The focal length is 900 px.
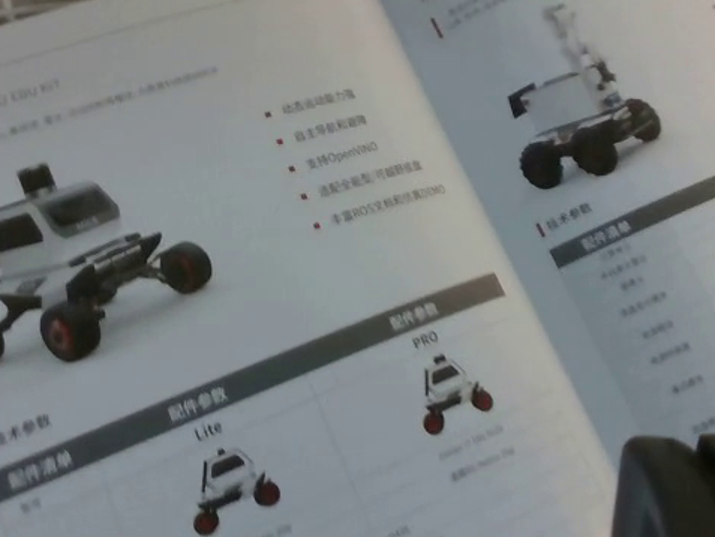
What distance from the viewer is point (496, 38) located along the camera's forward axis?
35.5cm

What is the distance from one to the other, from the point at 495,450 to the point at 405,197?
0.314ft

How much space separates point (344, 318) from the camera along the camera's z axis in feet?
1.012

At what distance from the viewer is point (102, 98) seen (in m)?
0.317

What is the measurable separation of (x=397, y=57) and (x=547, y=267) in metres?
0.101

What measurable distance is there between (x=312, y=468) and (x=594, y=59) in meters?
0.194

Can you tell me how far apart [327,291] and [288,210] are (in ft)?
0.107

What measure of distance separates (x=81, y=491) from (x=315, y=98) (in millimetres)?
161

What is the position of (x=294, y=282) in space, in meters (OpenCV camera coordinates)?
(-0.022, 0.005, 0.309)

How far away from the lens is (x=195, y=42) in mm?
342

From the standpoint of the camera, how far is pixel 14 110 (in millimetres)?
309

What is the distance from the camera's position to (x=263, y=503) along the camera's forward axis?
0.282 meters

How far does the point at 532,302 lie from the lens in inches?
13.04

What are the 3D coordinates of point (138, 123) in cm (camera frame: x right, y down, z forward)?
(-7.7, -5.1, 31.7)

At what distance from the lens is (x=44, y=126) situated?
1.014 ft

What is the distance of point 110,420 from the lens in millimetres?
280

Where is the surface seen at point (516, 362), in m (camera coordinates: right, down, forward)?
(0.056, 0.033, 0.320)

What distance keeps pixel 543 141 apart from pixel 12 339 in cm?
20.1
